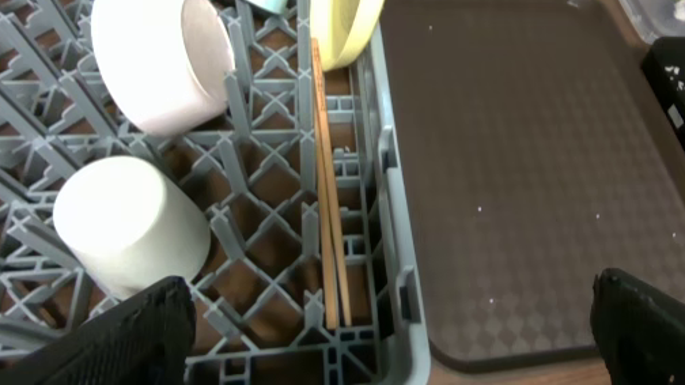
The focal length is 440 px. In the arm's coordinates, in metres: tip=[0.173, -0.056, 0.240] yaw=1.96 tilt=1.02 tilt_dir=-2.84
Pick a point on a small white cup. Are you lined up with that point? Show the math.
Small white cup: at (132, 227)
Going straight down, the gripper lands at: (326, 378)
Gap right in the picture ≈ -0.115 m
Gap up in the picture ≈ 0.063 m
Picture right, in the arm's axes = (cos(yaw), sin(yaw)) = (cos(1.96), sin(1.96)) = (-0.379, 0.925)
Picture up, in the arm's axes = (-sin(yaw), cos(yaw)) = (-0.925, -0.379)
Move = gap right * picture right + gap up * picture up = -0.115 * (-0.379, 0.925) + 0.063 * (-0.925, -0.379) = (-0.015, -0.130) m
Target = tip + move = (0.173, -0.056) + (-0.015, -0.130) = (0.158, -0.186) m
Distance to move = sqrt((-0.015)^2 + (-0.130)^2) = 0.131 m
Lined up (within 0.02 m)? 0.131 >= 0.02, so no
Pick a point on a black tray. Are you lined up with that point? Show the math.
Black tray: at (555, 195)
Going straight down, the gripper lands at: (326, 378)
Gap right in the picture ≈ 0.196 m
Gap up in the picture ≈ 0.153 m
Picture right, in the arm's axes = (cos(yaw), sin(yaw)) = (cos(1.96), sin(1.96)) = (-0.379, 0.925)
Picture up, in the arm's axes = (-sin(yaw), cos(yaw)) = (-0.925, -0.379)
Move = gap right * picture right + gap up * picture up = 0.196 * (-0.379, 0.925) + 0.153 * (-0.925, -0.379) = (-0.216, 0.123) m
Target = tip + move = (0.173, -0.056) + (-0.216, 0.123) = (-0.043, 0.067) m
Distance to move = sqrt((-0.216)^2 + 0.123^2) = 0.249 m
Lined up (within 0.02 m)? 0.249 >= 0.02, so no
